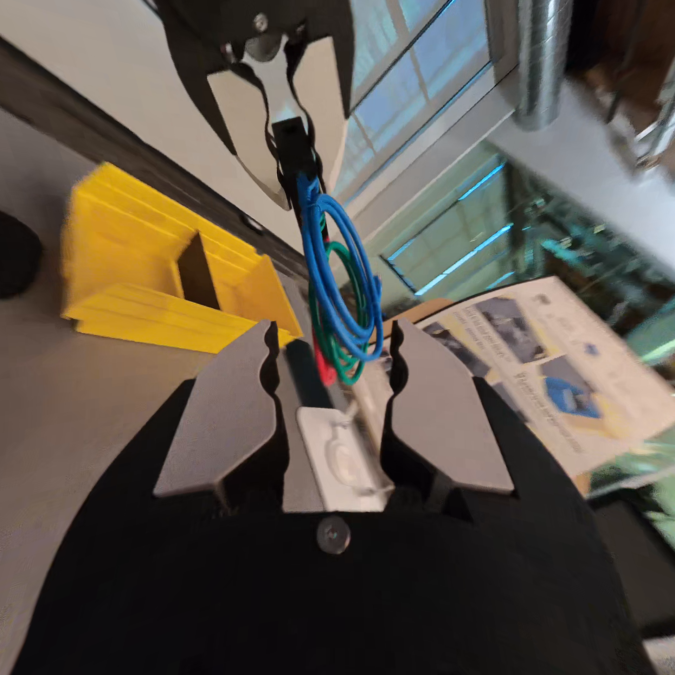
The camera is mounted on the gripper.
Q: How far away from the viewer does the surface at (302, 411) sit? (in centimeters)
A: 53.9 centimeters
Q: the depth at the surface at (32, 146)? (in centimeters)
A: 41.6 centimeters
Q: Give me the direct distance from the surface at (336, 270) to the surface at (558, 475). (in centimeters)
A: 367.8 centimeters
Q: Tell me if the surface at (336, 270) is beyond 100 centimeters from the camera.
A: yes
